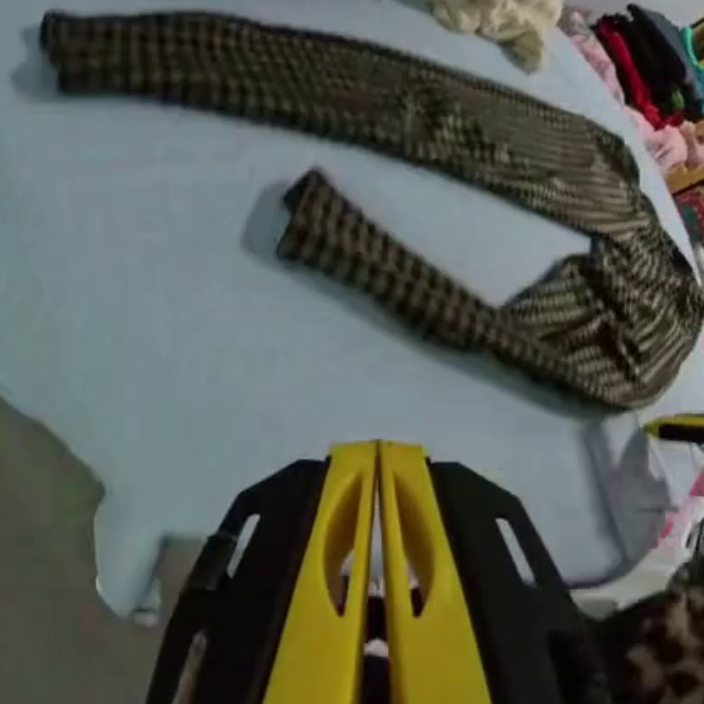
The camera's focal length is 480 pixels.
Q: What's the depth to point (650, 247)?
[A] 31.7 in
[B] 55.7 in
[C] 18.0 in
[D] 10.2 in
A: A
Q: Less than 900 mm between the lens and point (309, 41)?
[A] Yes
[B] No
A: A
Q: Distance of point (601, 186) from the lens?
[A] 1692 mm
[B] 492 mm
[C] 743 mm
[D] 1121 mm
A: C
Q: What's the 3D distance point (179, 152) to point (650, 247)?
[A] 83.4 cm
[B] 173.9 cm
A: A
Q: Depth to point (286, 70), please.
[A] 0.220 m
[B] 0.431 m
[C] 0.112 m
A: B
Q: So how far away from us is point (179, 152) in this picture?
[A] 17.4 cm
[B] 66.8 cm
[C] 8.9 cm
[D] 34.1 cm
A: D
